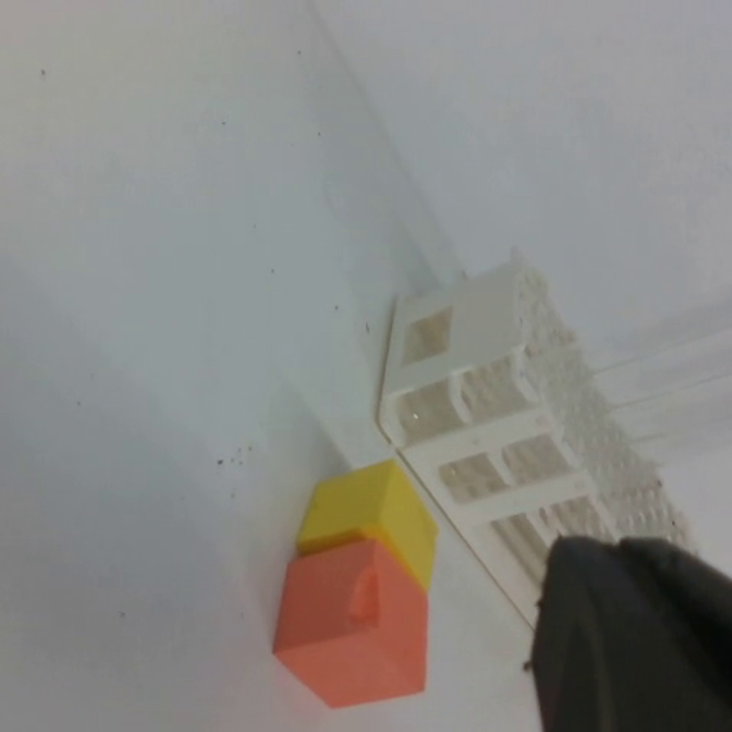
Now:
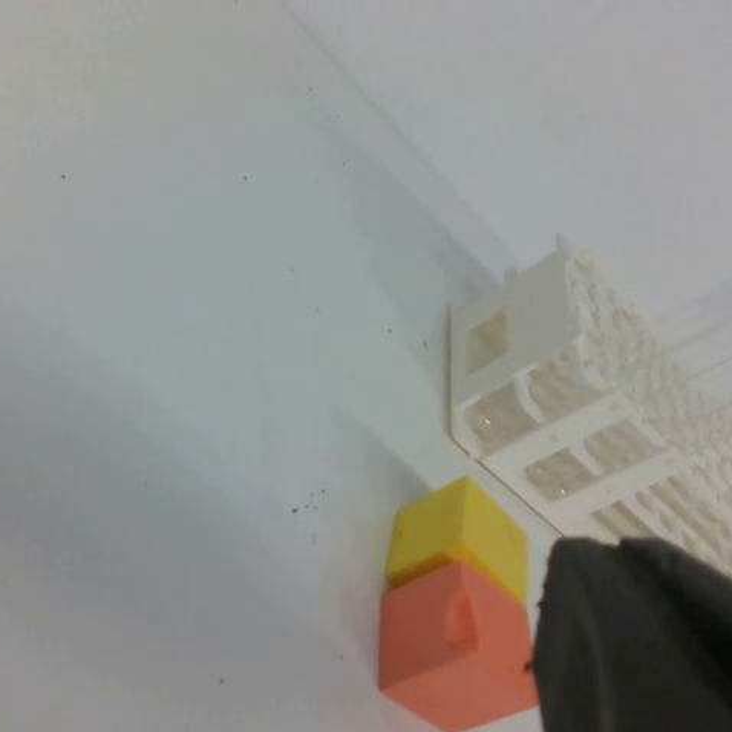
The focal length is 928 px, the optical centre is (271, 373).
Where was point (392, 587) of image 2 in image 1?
[301, 555]
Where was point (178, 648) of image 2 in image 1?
[85, 576]
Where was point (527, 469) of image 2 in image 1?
[442, 467]
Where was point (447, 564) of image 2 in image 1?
[361, 541]
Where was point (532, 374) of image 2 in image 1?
[466, 375]
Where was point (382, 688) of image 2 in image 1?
[275, 651]
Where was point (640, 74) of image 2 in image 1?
[615, 110]
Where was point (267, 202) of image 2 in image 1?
[239, 155]
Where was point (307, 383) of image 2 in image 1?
[250, 341]
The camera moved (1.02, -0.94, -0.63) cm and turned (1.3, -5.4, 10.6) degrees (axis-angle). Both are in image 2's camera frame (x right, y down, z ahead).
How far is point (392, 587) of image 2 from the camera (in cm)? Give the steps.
Same point in image 1: (301, 555)
Lens distortion: small
Without the rotation = (301, 555) rotated by (-1.3, 5.4, -10.6) degrees = (424, 562)
Parallax in x = 424 - 392 = 32 px
Pixels from centre = 424 - 271 = 153 px
Depth = (focal length * move right - pixels from centre * move ahead) / parallax = (928 * 1.02 - 153 * (-0.63)) / 32 = (946.56 - (-96.39)) / 32 = 1042.95 / 32 = 32.6 cm
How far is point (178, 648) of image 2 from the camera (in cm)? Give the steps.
Same point in image 1: (85, 576)
Lens distortion: small
Without the rotation = (85, 576) rotated by (-1.3, 5.4, -10.6) degrees = (215, 618)
Parallax in x = 215 - 178 = 37 px
Pixels from centre = 215 - 271 = -56 px
Depth = (focal length * move right - pixels from centre * move ahead) / parallax = (928 * 1.02 - (-56) * (-0.63)) / 37 = (946.56 - 35.28) / 37 = 911.28 / 37 = 24.6 cm
